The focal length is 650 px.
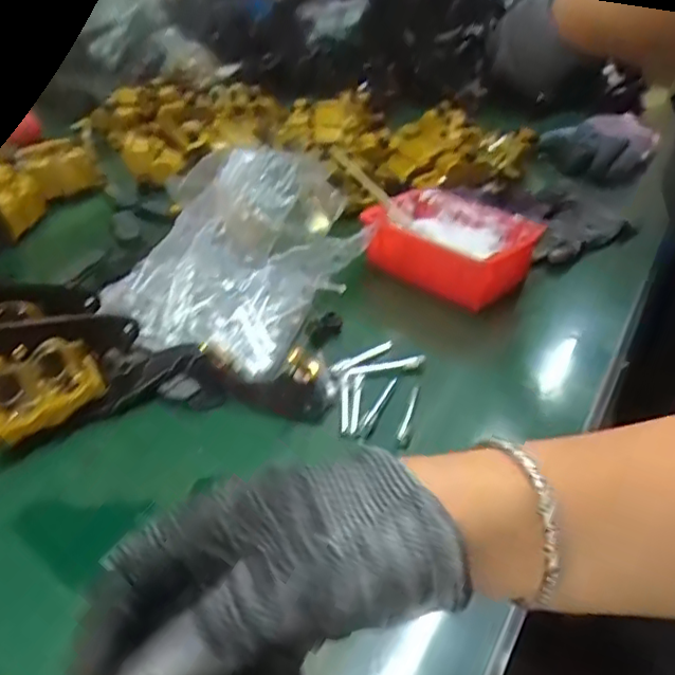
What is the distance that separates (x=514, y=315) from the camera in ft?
1.879

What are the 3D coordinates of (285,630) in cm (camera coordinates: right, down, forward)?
(-1.6, 9.1, 20.4)

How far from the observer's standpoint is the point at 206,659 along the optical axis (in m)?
0.202

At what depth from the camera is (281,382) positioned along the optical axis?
462 mm

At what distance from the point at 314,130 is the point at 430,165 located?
0.190 meters

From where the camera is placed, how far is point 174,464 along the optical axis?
0.429 m

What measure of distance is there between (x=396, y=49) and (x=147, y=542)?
1.102 metres

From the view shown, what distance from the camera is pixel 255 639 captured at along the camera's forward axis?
0.668 feet

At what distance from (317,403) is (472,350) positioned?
196 millimetres

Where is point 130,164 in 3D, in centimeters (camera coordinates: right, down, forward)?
(-24.1, -20.2, 76.2)

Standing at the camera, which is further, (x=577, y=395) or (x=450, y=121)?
(x=450, y=121)

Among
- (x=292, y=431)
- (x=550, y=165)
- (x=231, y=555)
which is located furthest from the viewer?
(x=550, y=165)

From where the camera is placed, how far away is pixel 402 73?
45.69 inches

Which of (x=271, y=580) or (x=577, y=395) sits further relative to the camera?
(x=577, y=395)

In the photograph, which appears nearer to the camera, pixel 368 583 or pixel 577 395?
pixel 368 583

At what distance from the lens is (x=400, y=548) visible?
21.1 cm

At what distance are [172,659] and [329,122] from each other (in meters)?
0.740

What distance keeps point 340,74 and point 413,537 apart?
1.273 metres

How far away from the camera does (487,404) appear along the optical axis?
61.8 cm

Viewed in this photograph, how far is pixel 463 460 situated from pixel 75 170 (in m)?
0.642

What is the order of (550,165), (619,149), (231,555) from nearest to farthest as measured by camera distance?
(231,555) < (619,149) < (550,165)

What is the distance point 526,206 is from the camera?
28.30 inches

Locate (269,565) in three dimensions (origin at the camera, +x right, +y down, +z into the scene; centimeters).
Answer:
(-2.2, 7.2, 20.7)
